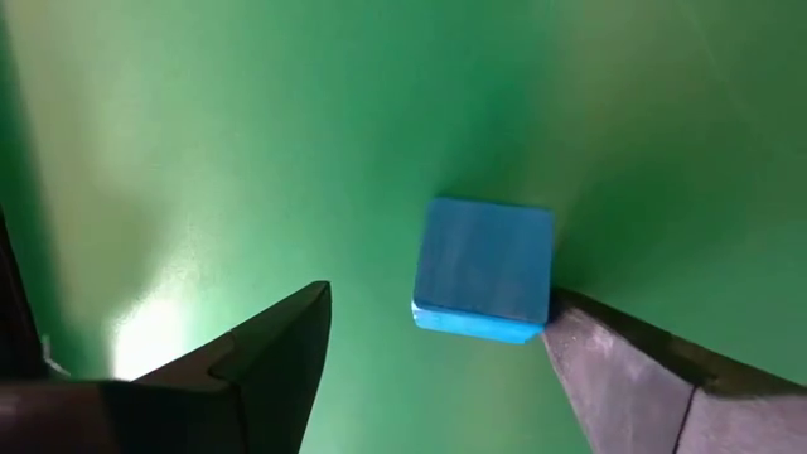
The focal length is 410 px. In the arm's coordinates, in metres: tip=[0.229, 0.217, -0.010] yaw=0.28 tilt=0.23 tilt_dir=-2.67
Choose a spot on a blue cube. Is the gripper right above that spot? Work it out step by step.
Blue cube: pixel (481, 298)
Where the gripper would land: (444, 302)
Gap right in the picture ≈ 0.010 m
Gap up in the picture ≈ 0.014 m
Picture right, in the arm's axes = (cos(yaw), sin(yaw)) = (cos(0.28), sin(0.28)) = (0.961, 0.276)
Picture up, in the arm's axes = (-sin(yaw), cos(yaw)) = (-0.276, 0.961)
Move = gap right × picture right + gap up × picture up = 0.010 × (0.961, 0.276) + 0.014 × (-0.276, 0.961) = (0.006, 0.016) m
Goal = tip + move = (0.229, 0.217) + (0.006, 0.016) = (0.235, 0.233) m
Distance to move = √(0.006² + 0.016²) = 0.017 m
Lined up (within 0.02 m)? 0.017 < 0.02, so yes
